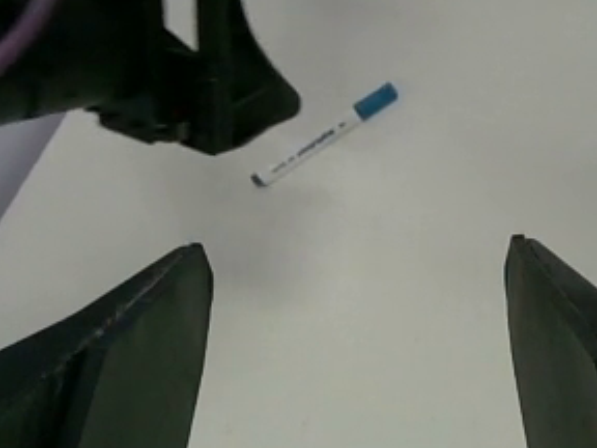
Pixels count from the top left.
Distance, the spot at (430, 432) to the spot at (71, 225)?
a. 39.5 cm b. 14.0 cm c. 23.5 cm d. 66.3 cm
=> a.
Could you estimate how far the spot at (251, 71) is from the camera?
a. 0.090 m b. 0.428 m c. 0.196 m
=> b.
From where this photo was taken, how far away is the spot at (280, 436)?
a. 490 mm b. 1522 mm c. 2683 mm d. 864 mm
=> a.
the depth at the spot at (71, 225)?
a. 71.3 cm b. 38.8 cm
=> a.
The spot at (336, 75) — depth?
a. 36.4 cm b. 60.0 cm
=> b.
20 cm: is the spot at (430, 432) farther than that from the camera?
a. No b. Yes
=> b.
